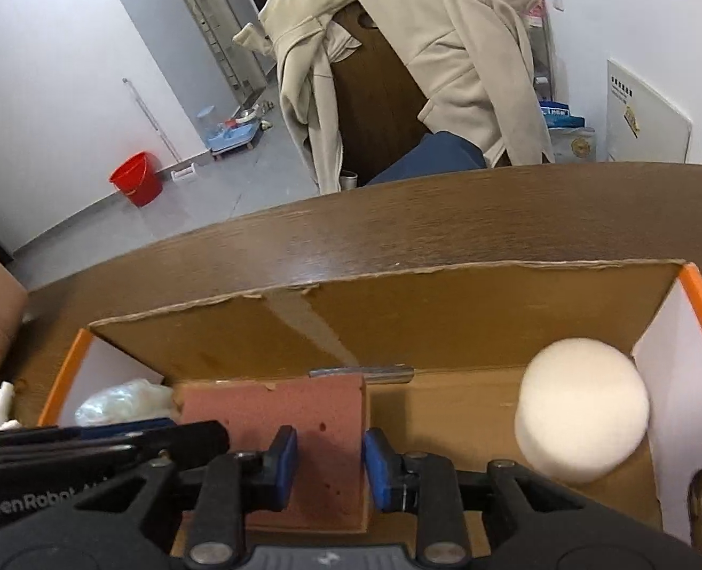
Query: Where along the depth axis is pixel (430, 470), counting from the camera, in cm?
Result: The depth is 9.0 cm.
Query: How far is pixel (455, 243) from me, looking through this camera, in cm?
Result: Roughly 25.9 cm from the viewpoint.
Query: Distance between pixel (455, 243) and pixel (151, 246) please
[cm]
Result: I'd say 31.4 cm.
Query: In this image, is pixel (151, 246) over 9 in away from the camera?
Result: yes
